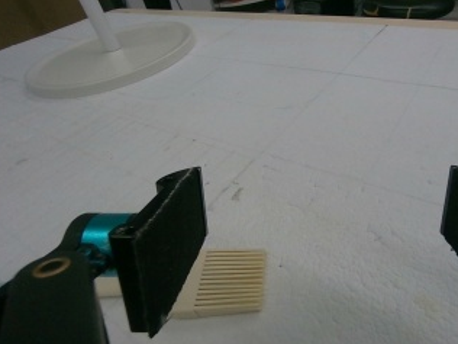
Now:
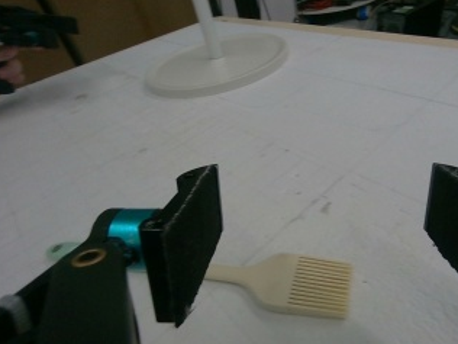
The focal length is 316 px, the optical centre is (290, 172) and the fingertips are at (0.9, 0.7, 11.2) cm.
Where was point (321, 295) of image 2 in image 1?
[231, 289]
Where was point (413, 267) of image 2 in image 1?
[330, 242]
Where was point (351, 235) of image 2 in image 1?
[265, 219]
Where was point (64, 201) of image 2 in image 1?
out of view
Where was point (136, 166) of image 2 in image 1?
[14, 179]
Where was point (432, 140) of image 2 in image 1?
[343, 111]
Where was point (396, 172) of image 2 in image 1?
[309, 147]
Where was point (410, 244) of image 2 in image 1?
[326, 218]
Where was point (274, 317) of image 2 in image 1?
[181, 324]
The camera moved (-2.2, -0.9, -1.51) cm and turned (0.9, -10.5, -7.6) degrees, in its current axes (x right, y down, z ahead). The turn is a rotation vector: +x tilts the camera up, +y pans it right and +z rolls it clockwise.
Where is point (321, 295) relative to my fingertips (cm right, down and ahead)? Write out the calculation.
Match in image 1: (231, 289)
Lens distortion: small
With the camera's turn undone = (231, 289) rotated by (-0.9, 10.5, 7.6) degrees = (274, 287)
Parallax in x = 274 - 321 = -47 px
Pixels from centre = 274 - 290 = -16 px
Depth = (focal length * move right - pixels from centre * move ahead) / parallax = (316 * (-2.2) - (-16) * (-1.51)) / (-47) = (-695.2 - 24.16) / (-47) = -719.36 / (-47) = 15.3 cm
Right of the camera = (x - centre x) * depth / focal length = (321 - 290) * 15.3 / 316 = 1.5 cm
Down from the camera = (y - centre y) * depth / focal length = (295 - 172) * 15.3 / 316 = 6.0 cm
From the fingertips = (right, down, depth) - fingertips = (1.5, 6.0, 15.3) - (0.9, 0.7, 11.2) = (0.6, 5.3, 4.1) cm
Between the fingers? no
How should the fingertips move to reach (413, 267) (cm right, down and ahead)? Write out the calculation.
Match in image 1: (330, 242)
Lens distortion: small
With the camera's turn undone = (330, 242) rotated by (-0.9, 10.5, 7.6) degrees = (380, 259)
Parallax in x = 380 - 413 = -33 px
Pixels from centre = 380 - 290 = 90 px
Depth = (focal length * move right - pixels from centre * move ahead) / parallax = (316 * (-2.2) - 90 * (-1.51)) / (-33) = (-695.2 - (-135.9)) / (-33) = -559.3 / (-33) = 16.9 cm
Right of the camera = (x - centre x) * depth / focal length = (413 - 290) * 16.9 / 316 = 6.6 cm
Down from the camera = (y - centre y) * depth / focal length = (267 - 172) * 16.9 / 316 = 5.1 cm
From the fingertips = (right, down, depth) - fingertips = (6.6, 5.1, 16.9) - (0.9, 0.7, 11.2) = (5.7, 4.4, 5.7) cm
Between the fingers? no
